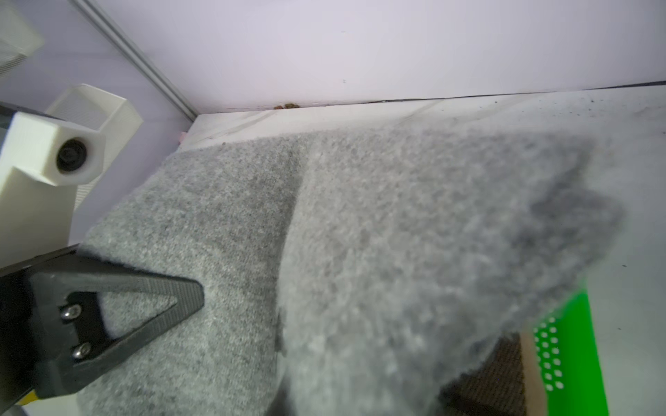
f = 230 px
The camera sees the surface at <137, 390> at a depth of 13.5 centimeters.
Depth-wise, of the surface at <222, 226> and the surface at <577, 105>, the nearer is the surface at <222, 226>.
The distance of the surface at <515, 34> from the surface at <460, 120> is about 12.3 centimeters.
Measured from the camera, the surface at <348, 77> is 46.8 centimeters away.
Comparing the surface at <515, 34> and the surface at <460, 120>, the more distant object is the surface at <460, 120>.
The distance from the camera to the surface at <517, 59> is 36.0 centimeters.
